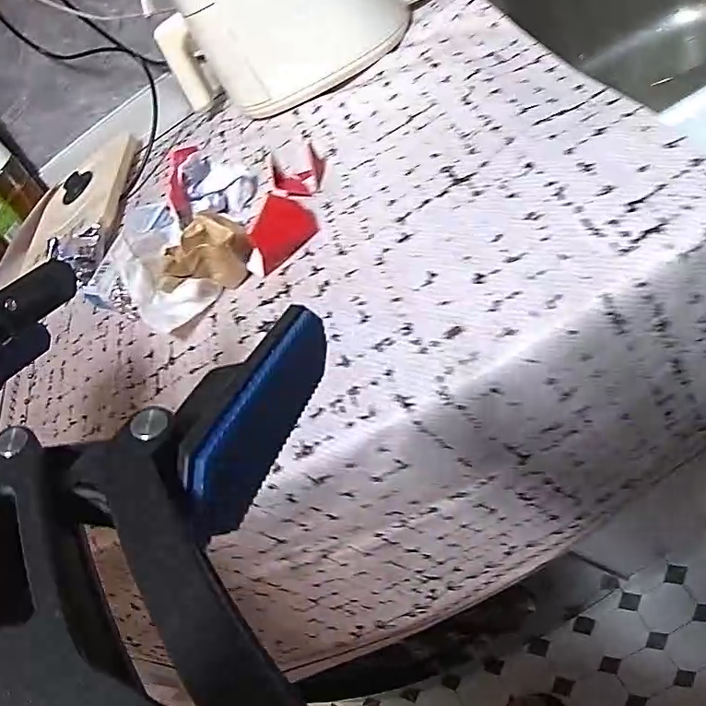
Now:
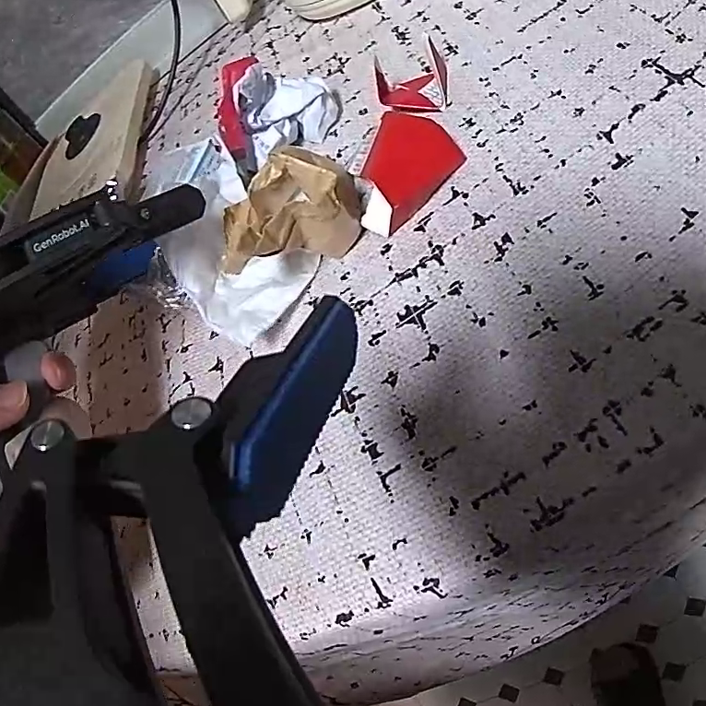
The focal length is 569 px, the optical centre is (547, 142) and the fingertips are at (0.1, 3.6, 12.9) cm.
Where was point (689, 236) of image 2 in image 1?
[427, 289]
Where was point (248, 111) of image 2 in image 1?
[188, 185]
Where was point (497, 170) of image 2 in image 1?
[334, 238]
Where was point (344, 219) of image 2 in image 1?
[233, 262]
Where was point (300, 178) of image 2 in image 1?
[212, 233]
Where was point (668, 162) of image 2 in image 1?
[431, 240]
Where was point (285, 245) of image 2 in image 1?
[195, 274]
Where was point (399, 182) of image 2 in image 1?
[273, 243]
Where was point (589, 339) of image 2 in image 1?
[352, 348]
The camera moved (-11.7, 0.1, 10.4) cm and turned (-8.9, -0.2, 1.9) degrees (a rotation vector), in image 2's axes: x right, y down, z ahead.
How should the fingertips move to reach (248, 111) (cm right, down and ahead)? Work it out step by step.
In image 1: (188, 185)
Lens distortion: too large to triangulate
Depth by eye ~ 28.1 cm
Right of the camera ~ -16.4 cm
Down from the camera ~ -1.8 cm
Offset = (right, down, depth) - fingertips = (-16.4, -1.8, 28.1) - (0.1, 3.6, 12.9) = (-16.5, -5.4, 15.2) cm
Would the fingertips close on that exact spot? no
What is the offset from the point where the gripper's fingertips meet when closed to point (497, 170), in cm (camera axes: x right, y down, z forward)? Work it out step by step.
In image 1: (334, 238)
Lens distortion: too large to triangulate
Depth by eye ~ 25.9 cm
Right of the camera = (x - centre x) * depth / focal length = (497 - 547) * 25.9 / 569 = -2.3 cm
Down from the camera = (y - centre y) * depth / focal length = (170 - 142) * 25.9 / 569 = 1.3 cm
Offset = (right, down, depth) - fingertips = (-2.3, 1.3, 25.9) - (0.1, 3.6, 12.9) = (-2.4, -2.3, 13.0) cm
Would the fingertips close on that exact spot? no
